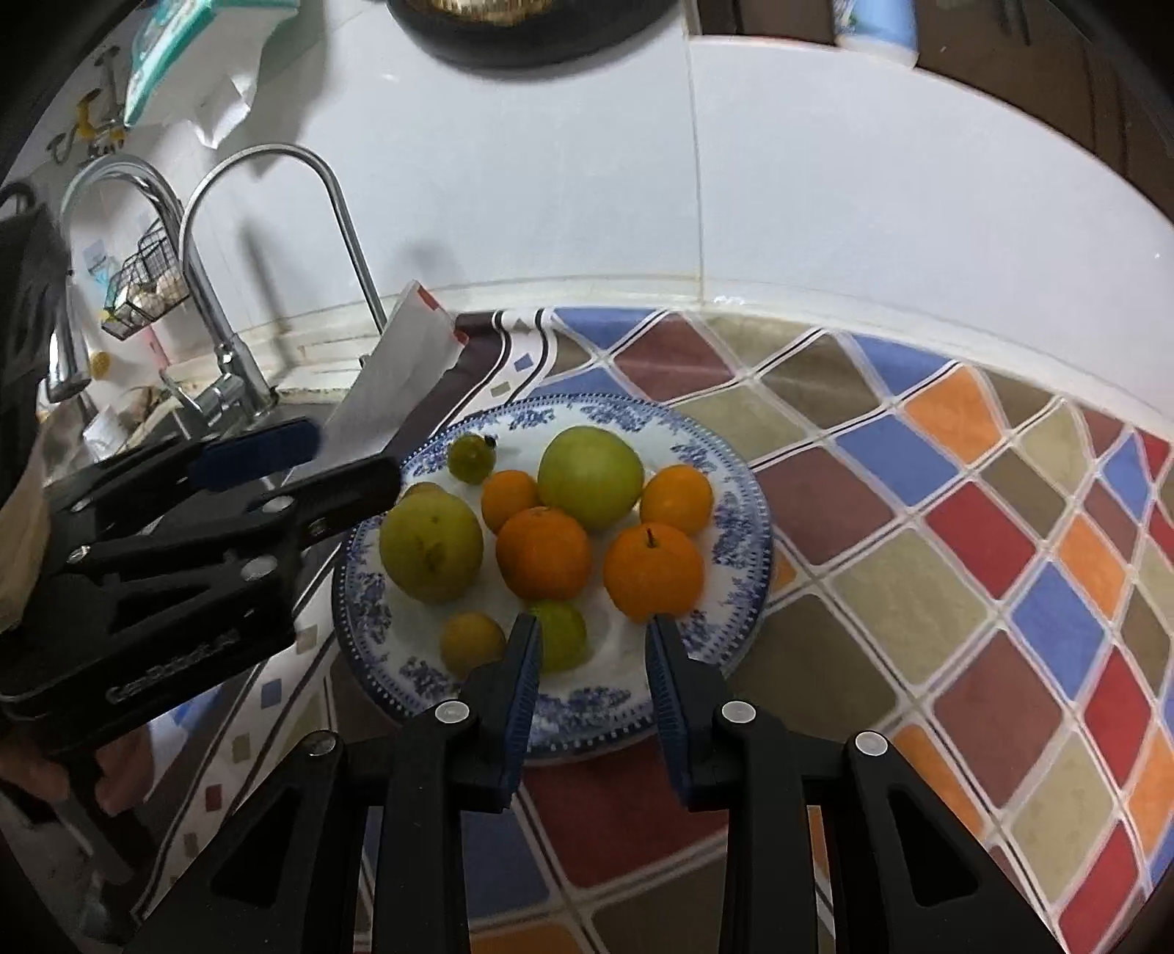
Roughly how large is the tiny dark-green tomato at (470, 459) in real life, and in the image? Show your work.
Actual size ≈ 2.8 cm
Edge pixels: (466, 483), (475, 434)
Apparent size = √((475 − 466)² + (483 − 434)²) = 50 px
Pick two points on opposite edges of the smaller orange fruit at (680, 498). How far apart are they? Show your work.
Actual size ≈ 3.3 cm
Edge pixels: (644, 487), (712, 508)
Apparent size = √((712 − 644)² + (508 − 487)²) = 71 px
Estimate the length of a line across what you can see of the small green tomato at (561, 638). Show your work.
Actual size ≈ 2.8 cm
Edge pixels: (553, 600), (569, 670)
Apparent size = √((569 − 553)² + (670 − 600)²) = 72 px
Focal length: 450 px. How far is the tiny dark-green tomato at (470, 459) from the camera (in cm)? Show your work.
Distance = focal length × actual size / apparent size = 450 × 2.8 / 50 = 25.2 cm
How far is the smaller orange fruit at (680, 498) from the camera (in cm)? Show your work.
Distance = focal length × actual size / apparent size = 450 × 3.3 / 71 = 20.9 cm
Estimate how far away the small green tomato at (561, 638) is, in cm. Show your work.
Distance = focal length × actual size / apparent size = 450 × 2.8 / 72 = 17.5 cm
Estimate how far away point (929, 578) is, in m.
0.178
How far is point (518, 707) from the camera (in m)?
0.087
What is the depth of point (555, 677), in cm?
17.1
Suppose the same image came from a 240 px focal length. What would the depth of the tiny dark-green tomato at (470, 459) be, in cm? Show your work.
Distance = focal length × actual size / apparent size = 240 × 2.8 / 50 = 13.4 cm
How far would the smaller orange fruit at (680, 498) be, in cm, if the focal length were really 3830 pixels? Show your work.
Distance = focal length × actual size / apparent size = 3830 × 3.3 / 71 = 178.0 cm
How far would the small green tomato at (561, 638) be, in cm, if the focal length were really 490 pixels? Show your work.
Distance = focal length × actual size / apparent size = 490 × 2.8 / 72 = 19.1 cm
